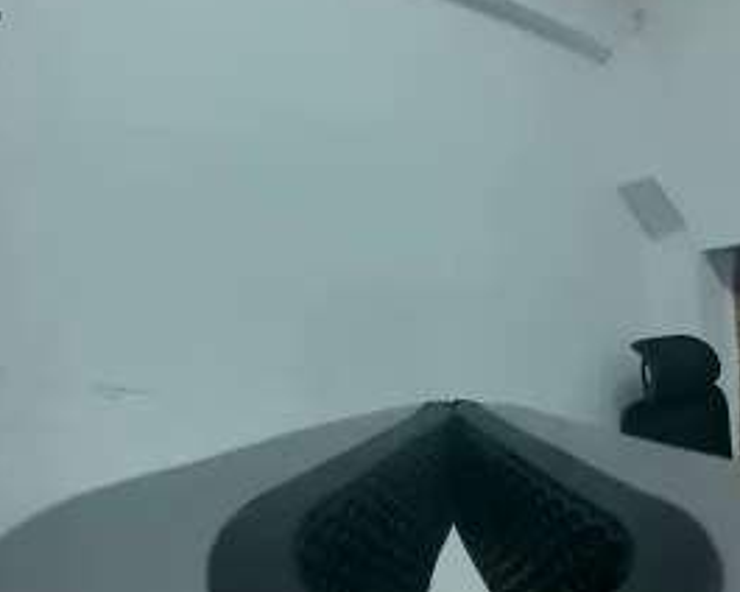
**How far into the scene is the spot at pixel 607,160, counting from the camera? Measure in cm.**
117.2

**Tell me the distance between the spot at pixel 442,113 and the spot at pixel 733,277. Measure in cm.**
107.6

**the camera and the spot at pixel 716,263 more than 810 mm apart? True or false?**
True.

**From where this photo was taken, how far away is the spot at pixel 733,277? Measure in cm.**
106.9

